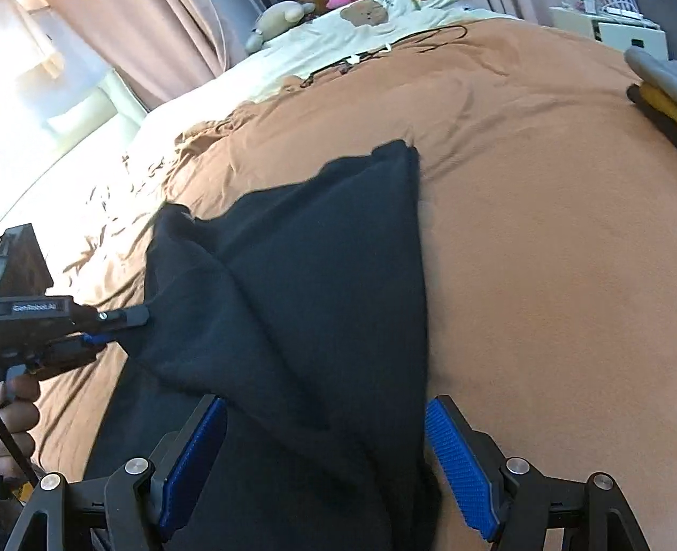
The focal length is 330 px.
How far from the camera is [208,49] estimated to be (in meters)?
1.26

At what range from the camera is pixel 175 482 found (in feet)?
0.19

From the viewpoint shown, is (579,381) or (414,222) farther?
(414,222)

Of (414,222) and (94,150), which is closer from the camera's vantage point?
(414,222)

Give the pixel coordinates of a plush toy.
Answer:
(278, 20)

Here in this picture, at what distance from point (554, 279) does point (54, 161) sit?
173.7 cm

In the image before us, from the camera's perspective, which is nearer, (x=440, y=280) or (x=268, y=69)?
(x=440, y=280)

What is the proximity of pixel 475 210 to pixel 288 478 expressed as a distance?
8.67 inches

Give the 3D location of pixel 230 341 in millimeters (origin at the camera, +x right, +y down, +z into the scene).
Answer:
(-66, 40, 198)

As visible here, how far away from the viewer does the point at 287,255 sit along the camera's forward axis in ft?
0.86

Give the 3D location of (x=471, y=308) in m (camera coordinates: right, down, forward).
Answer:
(0.079, 0.018, 0.190)

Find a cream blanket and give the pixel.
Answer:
(387,28)

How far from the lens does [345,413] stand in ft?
0.51

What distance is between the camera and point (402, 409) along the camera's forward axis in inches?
5.99

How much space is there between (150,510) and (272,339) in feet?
0.51

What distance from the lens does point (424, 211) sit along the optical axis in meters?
0.26

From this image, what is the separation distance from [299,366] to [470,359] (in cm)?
9.7

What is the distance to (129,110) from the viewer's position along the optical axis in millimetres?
1441

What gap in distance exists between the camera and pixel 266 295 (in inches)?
9.33
